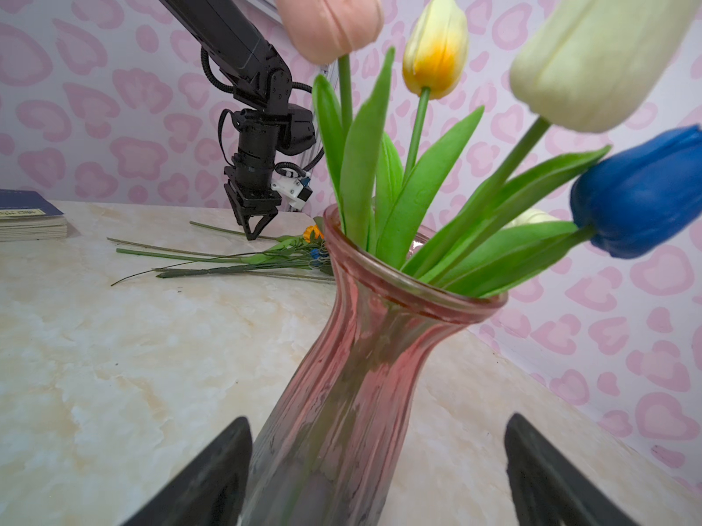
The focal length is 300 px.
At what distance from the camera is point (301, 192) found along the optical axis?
1.920 ft

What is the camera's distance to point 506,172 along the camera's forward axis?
93mm

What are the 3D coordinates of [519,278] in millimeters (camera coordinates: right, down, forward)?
(72, 6, 120)

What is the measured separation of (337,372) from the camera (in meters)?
0.153

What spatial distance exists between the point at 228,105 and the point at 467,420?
731 mm

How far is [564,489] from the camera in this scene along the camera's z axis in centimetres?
6.1

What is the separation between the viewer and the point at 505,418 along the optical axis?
15.32 inches

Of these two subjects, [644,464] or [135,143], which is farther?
[135,143]

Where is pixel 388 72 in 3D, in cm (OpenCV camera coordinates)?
(1.4, -6.3, 10.3)

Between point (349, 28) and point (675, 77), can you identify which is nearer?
point (349, 28)

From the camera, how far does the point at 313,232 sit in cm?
62.2

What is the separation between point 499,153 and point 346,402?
0.557 metres

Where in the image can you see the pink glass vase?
(358, 364)

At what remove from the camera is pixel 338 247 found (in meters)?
0.122

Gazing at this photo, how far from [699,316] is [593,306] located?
0.414 ft

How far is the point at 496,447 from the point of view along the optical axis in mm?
340

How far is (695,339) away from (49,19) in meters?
1.040
